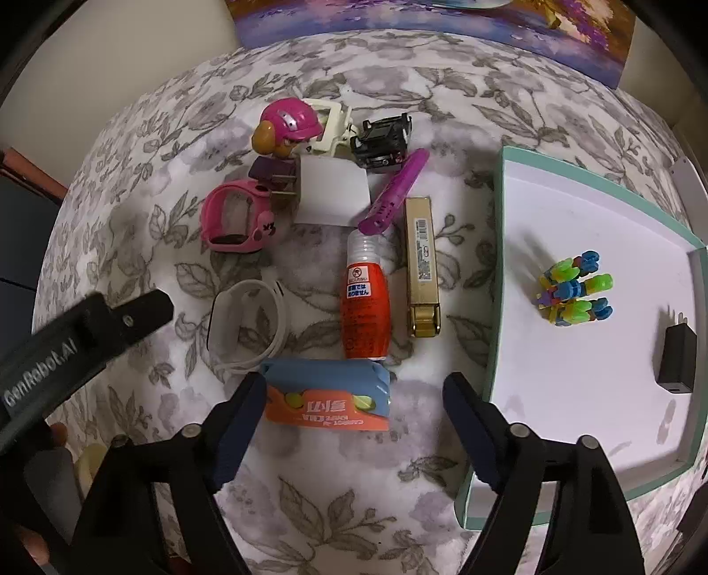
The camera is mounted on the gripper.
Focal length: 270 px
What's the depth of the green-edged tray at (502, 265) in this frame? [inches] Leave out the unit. 4.8
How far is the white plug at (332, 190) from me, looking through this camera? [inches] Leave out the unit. 5.6
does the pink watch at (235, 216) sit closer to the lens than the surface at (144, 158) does Yes.
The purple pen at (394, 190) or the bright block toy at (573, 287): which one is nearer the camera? bright block toy
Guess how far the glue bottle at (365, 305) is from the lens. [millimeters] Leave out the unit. 140
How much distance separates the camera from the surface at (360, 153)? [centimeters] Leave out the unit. 14.2
